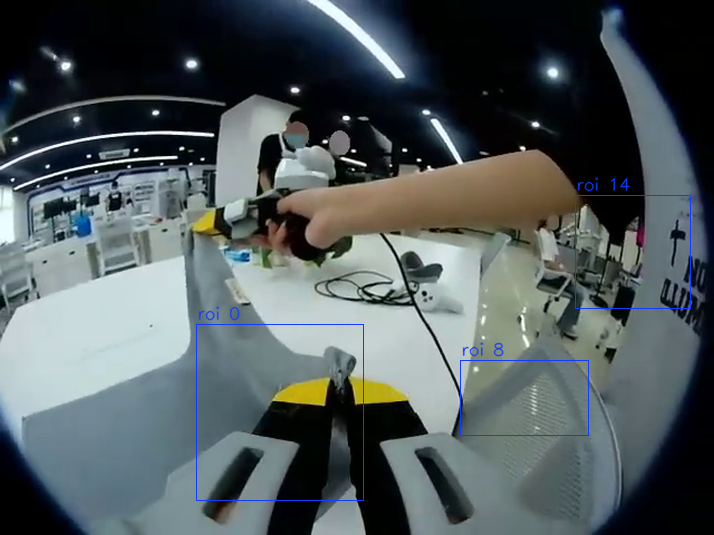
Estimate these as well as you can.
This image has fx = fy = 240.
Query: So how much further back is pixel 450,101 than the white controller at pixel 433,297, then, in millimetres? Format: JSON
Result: {"value_mm": 2189}
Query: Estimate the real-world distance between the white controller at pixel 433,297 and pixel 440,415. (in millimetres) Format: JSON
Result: {"value_mm": 361}
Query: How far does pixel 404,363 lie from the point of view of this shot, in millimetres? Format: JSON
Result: {"value_mm": 399}
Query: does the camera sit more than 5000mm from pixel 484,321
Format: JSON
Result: {"value": false}
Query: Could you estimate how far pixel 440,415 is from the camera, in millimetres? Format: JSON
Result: {"value_mm": 280}
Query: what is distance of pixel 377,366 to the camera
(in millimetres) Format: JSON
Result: {"value_mm": 391}
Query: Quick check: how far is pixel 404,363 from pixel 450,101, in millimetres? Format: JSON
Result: {"value_mm": 4012}
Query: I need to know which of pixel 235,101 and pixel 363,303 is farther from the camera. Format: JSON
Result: {"value": "pixel 235,101"}
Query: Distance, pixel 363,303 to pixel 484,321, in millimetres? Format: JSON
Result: {"value_mm": 2254}
